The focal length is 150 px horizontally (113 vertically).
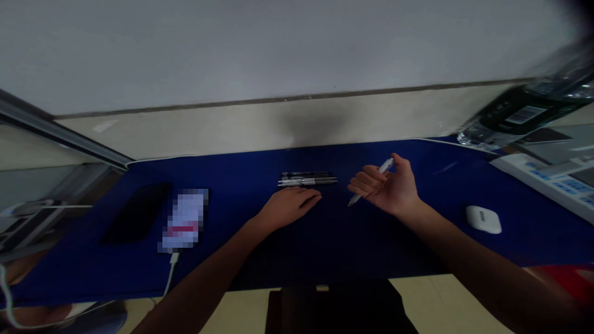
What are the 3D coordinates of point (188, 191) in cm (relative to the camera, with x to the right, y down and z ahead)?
(-27.1, 8.3, 34.4)

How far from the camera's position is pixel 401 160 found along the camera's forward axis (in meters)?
0.25

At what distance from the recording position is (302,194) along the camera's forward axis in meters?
0.29

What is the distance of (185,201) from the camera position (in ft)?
1.13

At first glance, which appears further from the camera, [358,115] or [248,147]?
[248,147]

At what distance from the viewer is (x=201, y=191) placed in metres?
0.35

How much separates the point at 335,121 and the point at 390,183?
237 millimetres

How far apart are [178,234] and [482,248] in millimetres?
520

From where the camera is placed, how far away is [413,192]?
0.23m

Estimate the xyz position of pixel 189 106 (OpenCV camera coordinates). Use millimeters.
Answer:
(-249, -170, 318)

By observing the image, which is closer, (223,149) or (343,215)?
(343,215)

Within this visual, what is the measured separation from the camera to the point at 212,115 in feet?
1.10

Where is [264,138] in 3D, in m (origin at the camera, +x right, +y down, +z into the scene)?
(-0.107, -0.096, 0.397)

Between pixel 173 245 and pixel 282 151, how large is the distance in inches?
14.03

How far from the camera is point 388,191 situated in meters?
0.25

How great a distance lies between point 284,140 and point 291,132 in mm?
38

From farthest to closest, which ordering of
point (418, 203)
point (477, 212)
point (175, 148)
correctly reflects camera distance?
point (175, 148)
point (477, 212)
point (418, 203)

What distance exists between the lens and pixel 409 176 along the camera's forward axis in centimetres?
24.1

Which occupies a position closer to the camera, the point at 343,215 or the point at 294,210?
the point at 294,210

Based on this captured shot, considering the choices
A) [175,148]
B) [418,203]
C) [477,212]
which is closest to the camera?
[418,203]

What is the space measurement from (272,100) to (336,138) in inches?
8.55

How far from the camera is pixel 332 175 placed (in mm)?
367

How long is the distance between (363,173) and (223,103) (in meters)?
0.35
